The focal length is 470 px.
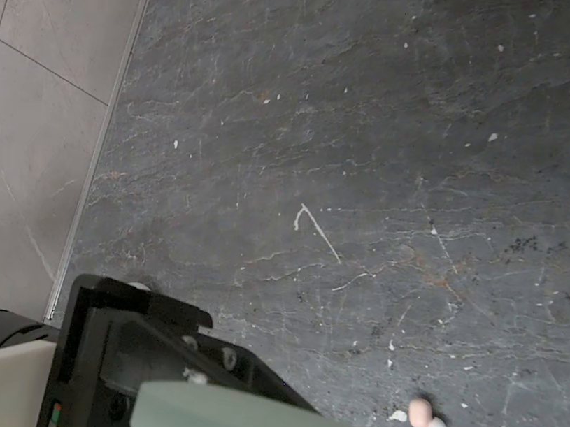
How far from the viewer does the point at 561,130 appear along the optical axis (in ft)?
1.401

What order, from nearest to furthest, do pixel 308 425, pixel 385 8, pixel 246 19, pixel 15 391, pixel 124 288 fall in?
pixel 308 425 < pixel 15 391 < pixel 124 288 < pixel 385 8 < pixel 246 19

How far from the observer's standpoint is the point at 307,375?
45.3 centimetres

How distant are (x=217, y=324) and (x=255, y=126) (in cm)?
21.2

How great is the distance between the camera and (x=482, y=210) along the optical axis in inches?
17.05

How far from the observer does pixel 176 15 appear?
2.204 feet

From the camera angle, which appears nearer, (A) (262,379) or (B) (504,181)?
(A) (262,379)

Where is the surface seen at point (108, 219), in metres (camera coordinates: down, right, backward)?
(0.006, -0.249, -0.637)

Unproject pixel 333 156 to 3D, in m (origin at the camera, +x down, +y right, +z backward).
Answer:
(-0.050, 0.040, -0.502)

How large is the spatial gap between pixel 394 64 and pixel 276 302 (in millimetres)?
233

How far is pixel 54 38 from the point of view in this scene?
66.6 centimetres

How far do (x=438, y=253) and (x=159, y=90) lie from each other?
1.334 ft

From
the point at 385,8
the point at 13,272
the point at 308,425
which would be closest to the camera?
the point at 308,425

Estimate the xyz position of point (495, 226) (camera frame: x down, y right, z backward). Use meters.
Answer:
(0.012, 0.147, -0.425)

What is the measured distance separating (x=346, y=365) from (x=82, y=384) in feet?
1.116

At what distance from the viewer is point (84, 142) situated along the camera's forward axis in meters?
0.740

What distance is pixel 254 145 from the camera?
54.8cm

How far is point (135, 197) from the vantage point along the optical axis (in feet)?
2.033

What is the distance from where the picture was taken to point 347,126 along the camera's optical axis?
50.4 cm

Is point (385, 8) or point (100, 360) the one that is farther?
point (385, 8)

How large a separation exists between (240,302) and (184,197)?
0.151m

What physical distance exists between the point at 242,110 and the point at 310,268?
0.200 m

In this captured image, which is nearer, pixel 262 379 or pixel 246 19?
pixel 262 379
